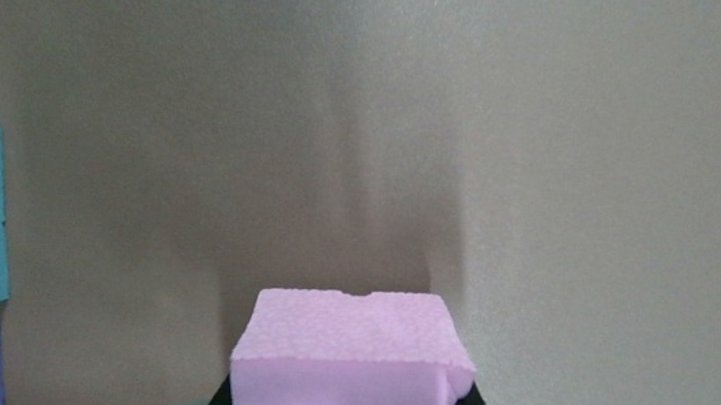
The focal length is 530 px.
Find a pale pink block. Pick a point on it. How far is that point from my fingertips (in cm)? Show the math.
Where the fingertips would meet: pixel (354, 396), depth ≈ 16.4 cm
Pale pink block: pixel (348, 382), depth ≈ 12.4 cm
Forward = object depth - fingertip depth = 12.4 - 16.4 = -4.0 cm
Right of the fingertips ≈ 0.1 cm
Down from the fingertips ≈ -1.9 cm
Total distance = √(forward² + right² + down²) = √((-4.0)² + 0.1² + (-1.9)²) = 4.4 cm
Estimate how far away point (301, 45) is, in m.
0.180
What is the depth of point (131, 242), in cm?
17.8
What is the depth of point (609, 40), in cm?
18.9
